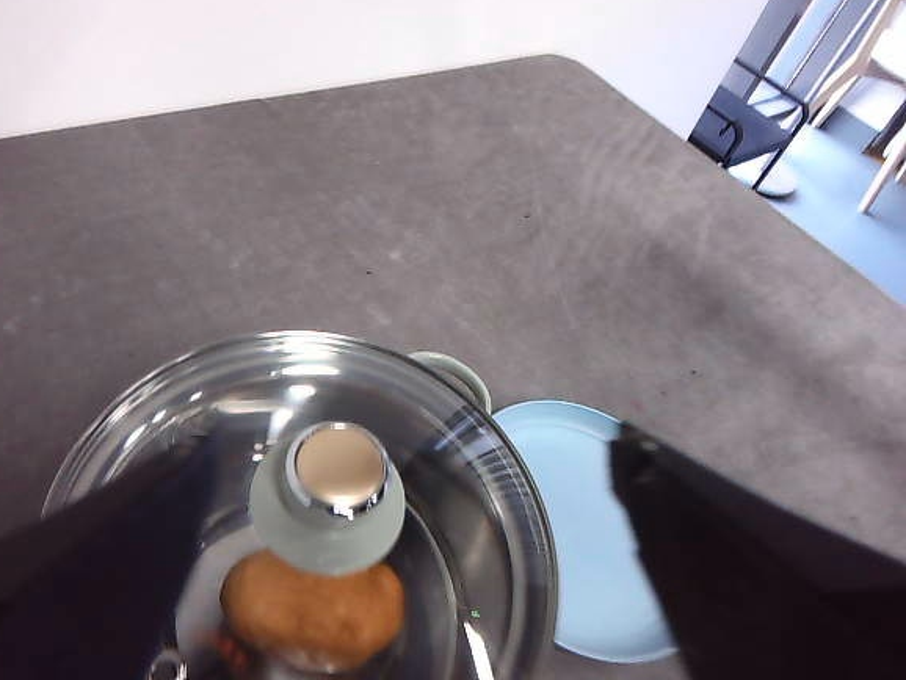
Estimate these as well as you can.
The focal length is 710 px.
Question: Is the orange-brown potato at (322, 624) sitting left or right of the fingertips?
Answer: Left

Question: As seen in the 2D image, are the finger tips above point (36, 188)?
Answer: No

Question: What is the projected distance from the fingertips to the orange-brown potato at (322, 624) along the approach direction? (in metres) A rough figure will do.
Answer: 0.14 metres

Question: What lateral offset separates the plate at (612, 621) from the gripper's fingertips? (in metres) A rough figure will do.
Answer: 0.03 metres to the right

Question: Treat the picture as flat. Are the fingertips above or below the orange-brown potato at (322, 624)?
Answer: Above

